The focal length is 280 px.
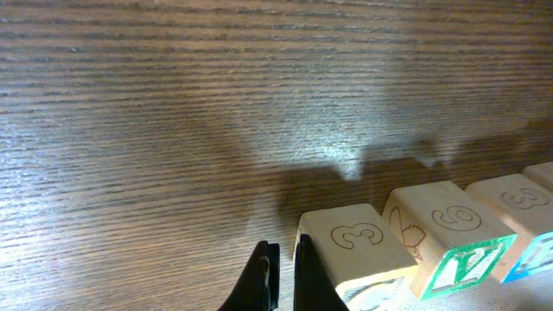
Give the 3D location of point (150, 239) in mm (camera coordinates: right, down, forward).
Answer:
(-42, 28, 92)

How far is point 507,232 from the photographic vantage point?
9.3 centimetres

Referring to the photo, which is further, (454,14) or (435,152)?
(435,152)

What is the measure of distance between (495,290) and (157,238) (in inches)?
9.57

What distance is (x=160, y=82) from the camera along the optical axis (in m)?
0.07

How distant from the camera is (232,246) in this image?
0.342 ft

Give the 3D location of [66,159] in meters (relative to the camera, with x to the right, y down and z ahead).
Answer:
(-0.054, 0.001, 0.071)

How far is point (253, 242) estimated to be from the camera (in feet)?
0.35

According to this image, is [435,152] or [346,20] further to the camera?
[435,152]

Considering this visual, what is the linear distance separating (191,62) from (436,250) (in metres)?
0.09

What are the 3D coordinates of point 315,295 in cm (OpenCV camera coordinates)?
(0.9, 3.1, 6.3)

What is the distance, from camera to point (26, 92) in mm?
61

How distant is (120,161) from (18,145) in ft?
0.07

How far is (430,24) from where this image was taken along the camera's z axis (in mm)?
78

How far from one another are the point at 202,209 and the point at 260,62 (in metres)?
0.05

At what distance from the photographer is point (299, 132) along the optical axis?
86 millimetres

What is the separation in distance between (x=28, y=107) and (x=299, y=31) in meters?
0.07

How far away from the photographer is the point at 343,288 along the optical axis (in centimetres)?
7.8

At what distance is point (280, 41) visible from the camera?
0.07 metres

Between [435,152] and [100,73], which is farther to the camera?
[435,152]

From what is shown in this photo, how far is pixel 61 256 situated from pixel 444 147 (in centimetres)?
13.7
